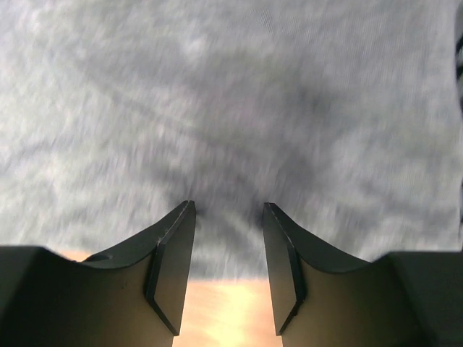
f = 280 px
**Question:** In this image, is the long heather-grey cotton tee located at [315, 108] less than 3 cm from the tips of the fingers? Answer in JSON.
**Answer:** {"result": false}

